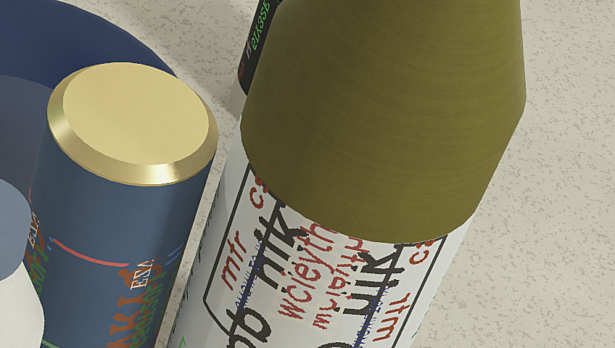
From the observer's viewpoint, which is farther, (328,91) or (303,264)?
(303,264)

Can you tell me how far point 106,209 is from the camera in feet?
1.612

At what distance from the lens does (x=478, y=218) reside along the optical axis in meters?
0.708

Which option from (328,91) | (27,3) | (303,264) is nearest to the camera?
(328,91)

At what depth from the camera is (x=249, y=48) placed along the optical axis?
27.35 inches

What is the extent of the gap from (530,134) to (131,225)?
0.307m

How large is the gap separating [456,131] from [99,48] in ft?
0.947

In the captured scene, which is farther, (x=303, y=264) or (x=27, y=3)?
(x=27, y=3)

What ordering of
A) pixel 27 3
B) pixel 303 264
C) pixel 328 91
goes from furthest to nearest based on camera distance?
1. pixel 27 3
2. pixel 303 264
3. pixel 328 91

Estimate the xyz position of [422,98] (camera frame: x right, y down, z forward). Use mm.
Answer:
(30, -20, 434)

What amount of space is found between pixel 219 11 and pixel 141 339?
0.253 m

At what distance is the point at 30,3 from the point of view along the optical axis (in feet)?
2.292

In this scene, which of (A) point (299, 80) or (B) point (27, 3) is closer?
(A) point (299, 80)

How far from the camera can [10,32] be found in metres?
0.694

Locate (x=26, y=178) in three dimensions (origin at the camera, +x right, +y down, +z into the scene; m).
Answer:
(-0.111, 0.002, 0.649)

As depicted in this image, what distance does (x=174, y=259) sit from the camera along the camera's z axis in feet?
1.718

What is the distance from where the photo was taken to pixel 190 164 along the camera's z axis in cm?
49.2

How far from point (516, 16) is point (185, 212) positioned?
0.125 meters

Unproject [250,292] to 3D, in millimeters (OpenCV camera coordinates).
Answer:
(-17, 35, 492)

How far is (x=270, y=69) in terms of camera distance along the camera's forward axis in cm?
45.6

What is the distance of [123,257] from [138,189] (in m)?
0.030

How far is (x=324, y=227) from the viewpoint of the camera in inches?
18.21

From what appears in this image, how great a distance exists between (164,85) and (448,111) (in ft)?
0.364
